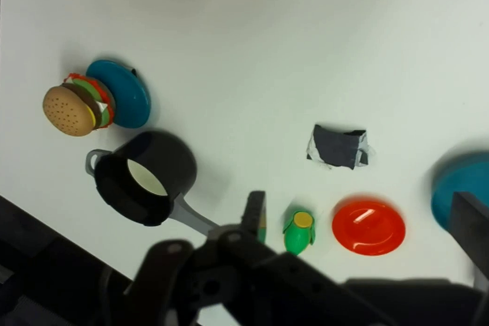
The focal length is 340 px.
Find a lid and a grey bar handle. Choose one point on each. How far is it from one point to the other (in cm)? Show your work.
Lid: pixel (369, 226), depth ≈ 46.1 cm
Grey bar handle: pixel (99, 153), depth ≈ 44.4 cm
Difference across the image ≈ 36.6 cm
Depth difference = 46.1 - 44.4 = 1.7 cm
Straight-line distance = √(difference across the image² + depth difference²) = √(36.6² + 1.7²) = 36.6 cm
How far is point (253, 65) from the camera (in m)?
0.39
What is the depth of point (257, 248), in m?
0.11
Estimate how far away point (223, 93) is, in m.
0.42
